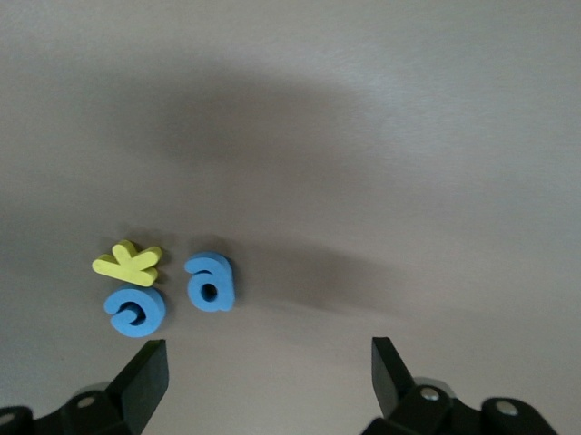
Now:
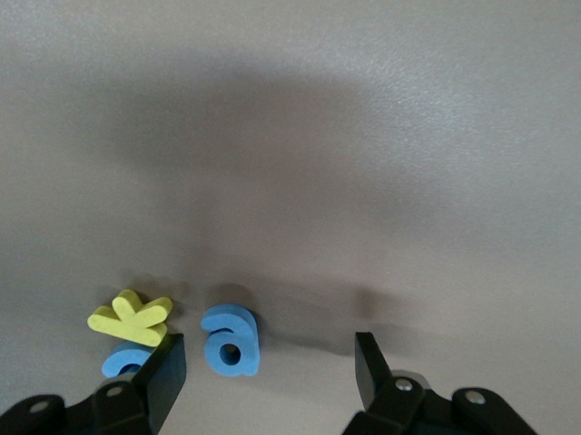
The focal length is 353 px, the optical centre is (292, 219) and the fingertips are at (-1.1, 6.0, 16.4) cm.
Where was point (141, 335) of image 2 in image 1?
[136, 277]
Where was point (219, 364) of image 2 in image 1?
[199, 301]
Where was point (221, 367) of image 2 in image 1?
[202, 303]
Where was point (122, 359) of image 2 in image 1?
[120, 297]
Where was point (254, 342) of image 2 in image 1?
[229, 282]
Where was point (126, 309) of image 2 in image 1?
[124, 254]
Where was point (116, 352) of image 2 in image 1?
[116, 292]
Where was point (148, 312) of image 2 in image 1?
[142, 257]
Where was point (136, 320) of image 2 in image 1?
[132, 264]
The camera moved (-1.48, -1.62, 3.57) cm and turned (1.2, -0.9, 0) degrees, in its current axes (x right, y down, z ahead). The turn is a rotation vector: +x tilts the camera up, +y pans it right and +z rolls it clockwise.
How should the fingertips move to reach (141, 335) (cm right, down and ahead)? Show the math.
Match in image 1: (136, 277)
Lens distortion: small
With the camera's turn undone = (136, 277) rotated by (-1.2, 0.9, 0) degrees = (142, 284)
Shift in y = 284 - 335 = -51 px
Pixels from centre = 284 - 219 = 65 px
Depth = (focal length · move down - pixels from centre · move ahead) / shift = (353 · (-1.62) - 65 · 3.57) / (-51) = (-571.86 - 232.05) / (-51) = -803.91 / (-51) = 15.8 cm
Right of the camera = (x - centre x) · depth / focal length = (141 - 292) · 15.8 / 353 = -6.8 cm
Down from the camera = (y - centre y) · depth / focal length = (335 - 219) · 15.8 / 353 = 5.2 cm
From the fingertips = (right, down, depth) - fingertips = (-6.8, 5.2, 15.8) - (-1.1, 6.0, 16.4) = (-5.7, -0.8, -0.6) cm
Between the fingers? no
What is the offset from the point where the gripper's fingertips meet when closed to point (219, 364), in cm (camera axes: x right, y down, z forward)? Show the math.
Match in image 1: (199, 301)
Lens distortion: small
With the camera's turn undone = (199, 301) rotated by (-1.2, 0.9, 0) degrees = (204, 308)
Shift in y = 308 - 364 = -56 px
Pixels from centre = 308 - 219 = 89 px
Depth = (focal length · move down - pixels from centre · move ahead) / shift = (353 · (-1.62) - 89 · 3.57) / (-56) = (-571.86 - 317.73) / (-56) = -889.59 / (-56) = 15.9 cm
Right of the camera = (x - centre x) · depth / focal length = (219 - 292) · 15.9 / 353 = -3.3 cm
Down from the camera = (y - centre y) · depth / focal length = (364 - 219) · 15.9 / 353 = 6.5 cm
From the fingertips = (right, down, depth) - fingertips = (-3.3, 6.5, 15.9) - (-1.1, 6.0, 16.4) = (-2.2, 0.5, -0.5) cm
Between the fingers? maybe
